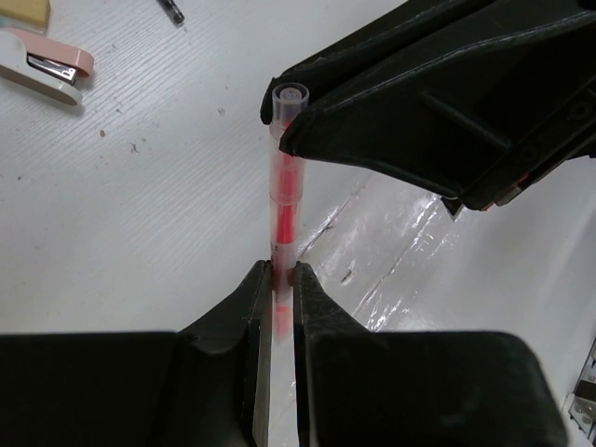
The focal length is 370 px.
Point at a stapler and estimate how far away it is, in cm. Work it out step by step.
Position in the image: (47, 65)
Edge pixels: (32, 88), (50, 39)
Size in pixels = √((50 - 32)² + (88 - 39)²) = 52 px
True size ≈ 4.0 cm
Distance = focal length × true size / size in pixels = 370 × 4.0 / 52 = 28.5 cm
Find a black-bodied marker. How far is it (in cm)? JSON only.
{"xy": [177, 14], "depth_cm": 33.5}
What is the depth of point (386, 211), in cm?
43.5
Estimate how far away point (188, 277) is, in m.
0.33
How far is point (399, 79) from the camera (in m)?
0.08
